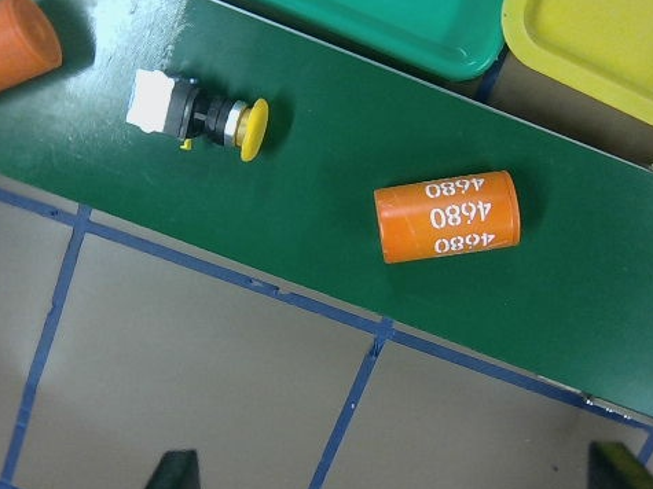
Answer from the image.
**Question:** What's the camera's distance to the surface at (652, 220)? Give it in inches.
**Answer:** 15.6 inches.

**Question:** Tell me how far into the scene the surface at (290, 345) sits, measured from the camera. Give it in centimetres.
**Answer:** 50.0 centimetres.

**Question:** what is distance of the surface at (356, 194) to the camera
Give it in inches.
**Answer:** 15.7 inches.

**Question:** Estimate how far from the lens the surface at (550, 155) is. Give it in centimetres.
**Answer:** 38.8 centimetres.

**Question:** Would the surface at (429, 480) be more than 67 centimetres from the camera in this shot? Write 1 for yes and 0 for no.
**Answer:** 0

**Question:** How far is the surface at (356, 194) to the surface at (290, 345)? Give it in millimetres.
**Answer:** 157 millimetres.

